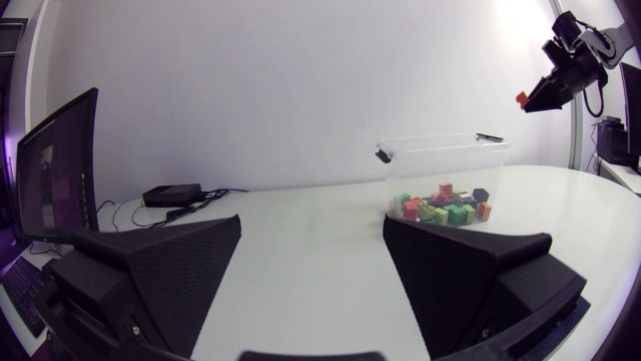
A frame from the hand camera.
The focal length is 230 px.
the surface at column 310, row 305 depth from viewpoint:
27 cm
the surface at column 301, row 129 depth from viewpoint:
78 cm
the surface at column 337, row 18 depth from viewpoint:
68 cm
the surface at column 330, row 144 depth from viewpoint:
79 cm
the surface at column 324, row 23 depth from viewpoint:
69 cm
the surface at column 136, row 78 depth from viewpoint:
77 cm
